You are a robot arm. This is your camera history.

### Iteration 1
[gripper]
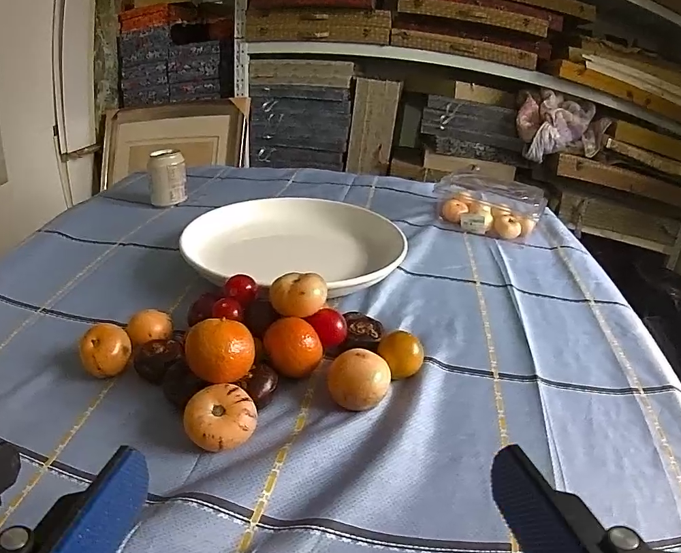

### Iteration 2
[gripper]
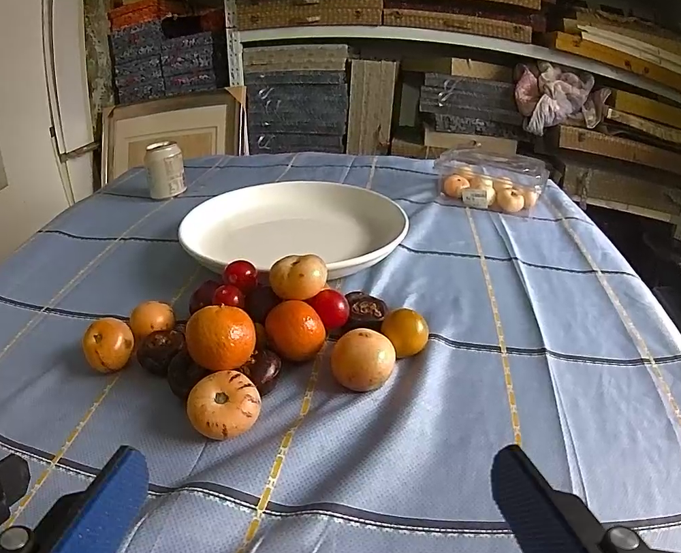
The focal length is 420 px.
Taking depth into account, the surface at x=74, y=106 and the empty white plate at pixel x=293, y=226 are 59.2 inches apart.
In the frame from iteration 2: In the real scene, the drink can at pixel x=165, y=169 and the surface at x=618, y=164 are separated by 58.2 inches, point to point.
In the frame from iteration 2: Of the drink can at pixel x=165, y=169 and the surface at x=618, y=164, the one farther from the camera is the surface at x=618, y=164.
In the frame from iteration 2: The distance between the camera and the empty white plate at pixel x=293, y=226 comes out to 20.5 inches.
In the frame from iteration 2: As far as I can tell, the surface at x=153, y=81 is 61.1 inches from the camera.
